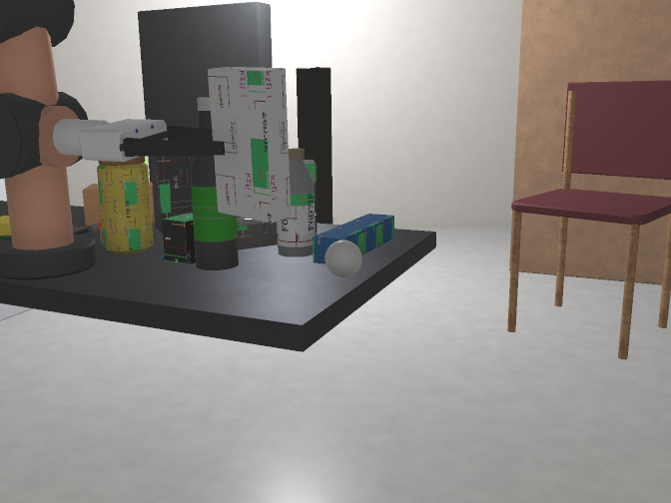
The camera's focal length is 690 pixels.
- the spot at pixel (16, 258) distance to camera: 89cm
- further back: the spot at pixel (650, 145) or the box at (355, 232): the spot at pixel (650, 145)
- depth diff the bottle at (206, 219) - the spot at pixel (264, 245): -15cm
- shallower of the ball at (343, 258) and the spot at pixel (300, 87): the ball at (343, 258)
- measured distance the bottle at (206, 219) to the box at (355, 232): 21cm
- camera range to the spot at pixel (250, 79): 76cm
